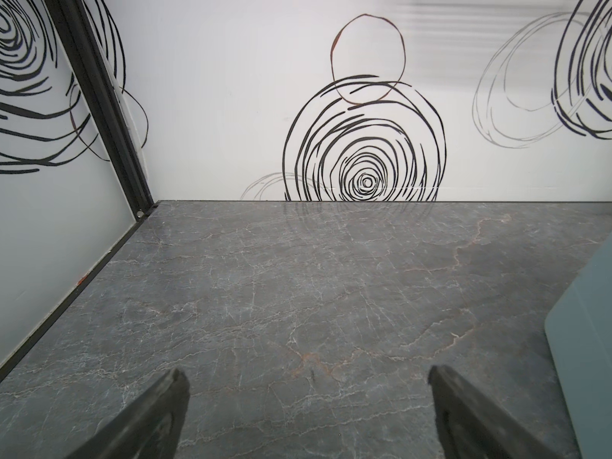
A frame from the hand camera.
What's the distance from my viewpoint to the point at (x=428, y=192)? Use a full sentence.
The estimated depth of the point at (x=428, y=192) from the camera is 52.0cm.

Give me the range from the camera to the point at (x=565, y=81). Use a full sentence.
The estimated depth of the point at (x=565, y=81) from the camera is 43.7cm.

Now find how far the point at (x=521, y=345) is from the point at (x=209, y=199). Use a full sentence.
From the point at (x=209, y=199) to the point at (x=521, y=345) it is 51.0cm.

camera-to-point at (x=349, y=161) minus camera-to-point at (x=207, y=336)? Use a full sentence.
From the camera, the point at (x=349, y=161) is more distant than the point at (x=207, y=336) by 23.5cm.

How far from the camera would you say the point at (x=209, y=199) is? Use a full sentence.
The point at (x=209, y=199) sits 51.5cm from the camera.

distance from camera to the point at (x=33, y=121)? Use a full sentence.
Along the camera's viewing axis, the point at (x=33, y=121) is 31.8cm out.

What's the depth to the point at (x=521, y=345)? Use a full sentence.
The depth at the point at (x=521, y=345) is 24.6cm.

